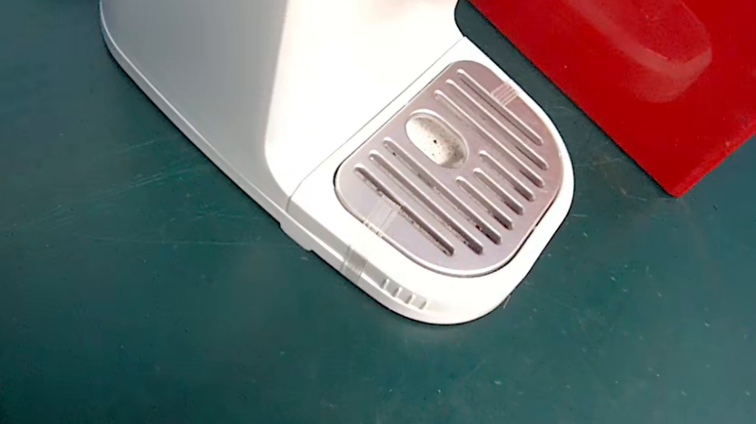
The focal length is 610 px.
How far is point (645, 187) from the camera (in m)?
0.287
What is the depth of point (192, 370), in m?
0.188
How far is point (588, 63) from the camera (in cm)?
28.2
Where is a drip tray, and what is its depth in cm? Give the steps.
Location: (449, 182)
Opposite edges: (398, 112), (521, 246)
Size in the image = √((521 - 398)² + (246 - 112)²) = 182 px
True size ≈ 6.7 cm
Distance = focal length · true size / size in the image = 610 · 6.7 / 182 = 22.5 cm
